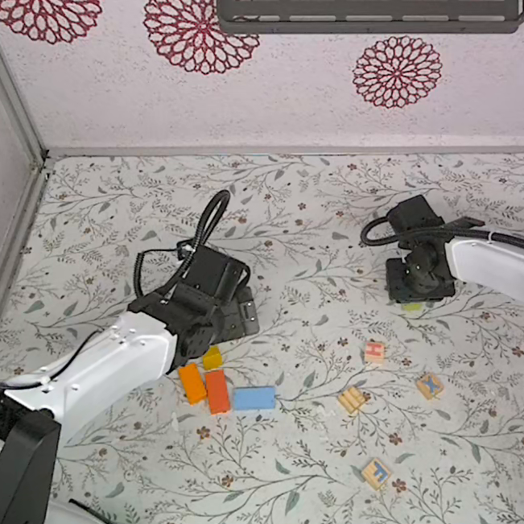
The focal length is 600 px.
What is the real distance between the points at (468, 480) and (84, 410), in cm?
57.0
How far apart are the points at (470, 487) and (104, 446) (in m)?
0.520
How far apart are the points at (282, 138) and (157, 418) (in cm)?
62.1
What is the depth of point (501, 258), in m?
0.654
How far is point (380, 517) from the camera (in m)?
0.802
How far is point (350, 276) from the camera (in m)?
1.049
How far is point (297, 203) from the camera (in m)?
1.162
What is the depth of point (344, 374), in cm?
93.4
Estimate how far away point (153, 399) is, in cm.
90.8
